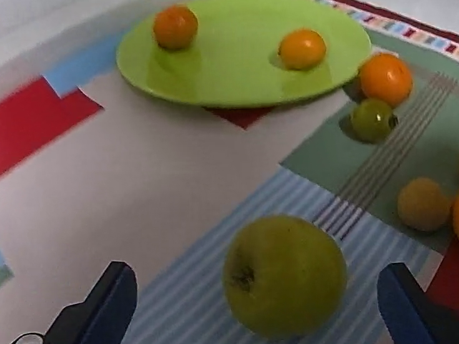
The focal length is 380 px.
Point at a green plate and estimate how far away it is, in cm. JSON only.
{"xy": [212, 83], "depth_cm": 28.9}
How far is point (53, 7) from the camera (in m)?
0.300
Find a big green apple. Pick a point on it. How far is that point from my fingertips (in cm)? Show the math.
Where the fingertips would meet: at (255, 265), depth ≈ 13.1 cm
Big green apple: at (285, 275), depth ≈ 12.9 cm
Ahead = object depth - fingertip depth = 12.9 - 13.1 = -0.2 cm
Right of the fingertips ≈ 1.0 cm
Down from the fingertips ≈ 0.3 cm
Distance = √(ahead² + right² + down²) = √((-0.2)² + 1.0² + 0.3²) = 1.1 cm
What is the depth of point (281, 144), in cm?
24.6
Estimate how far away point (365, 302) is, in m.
0.165
